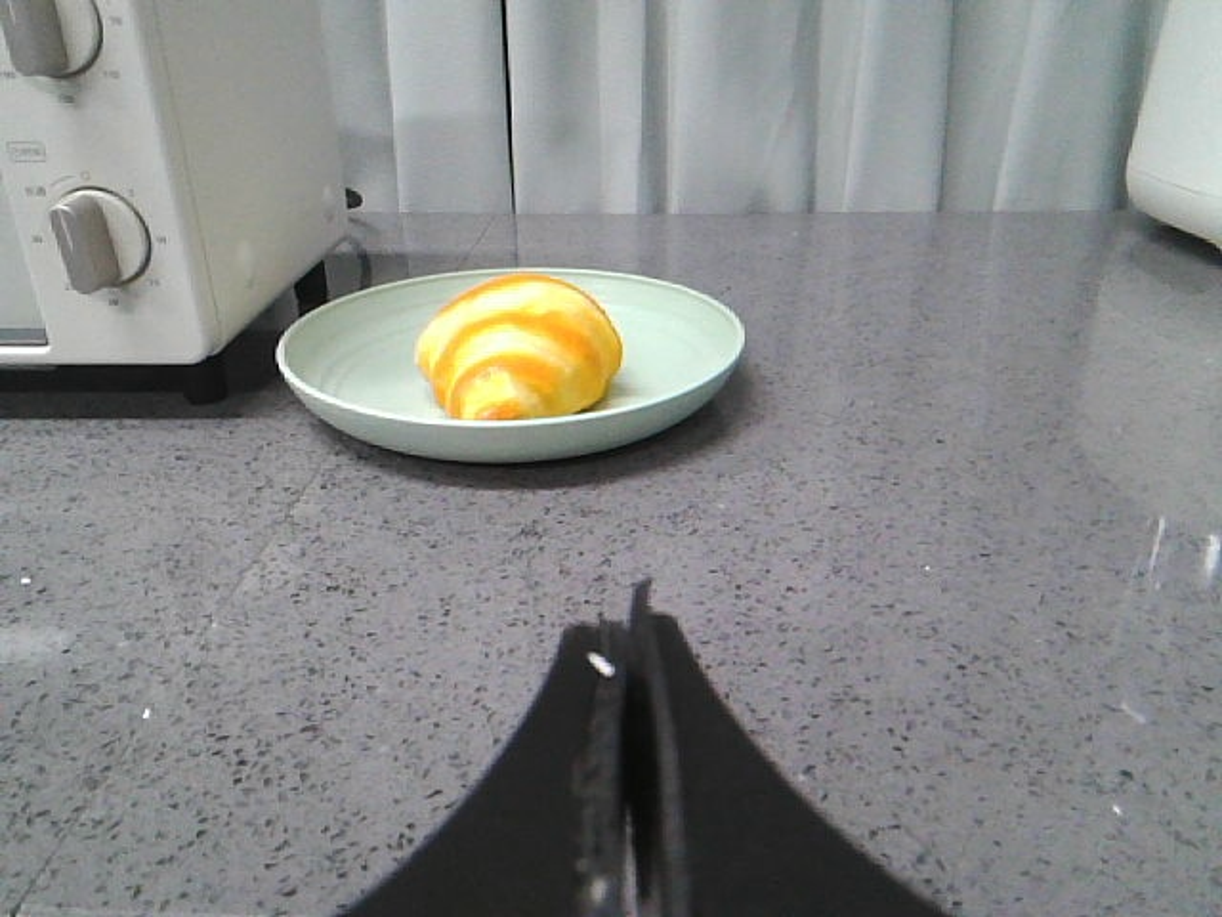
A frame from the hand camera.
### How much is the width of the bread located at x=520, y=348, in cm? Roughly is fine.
8 centimetres

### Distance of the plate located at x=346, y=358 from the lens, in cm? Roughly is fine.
42 centimetres

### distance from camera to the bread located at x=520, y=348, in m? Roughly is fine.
0.35 metres

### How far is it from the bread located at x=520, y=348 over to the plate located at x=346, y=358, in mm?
110 millimetres

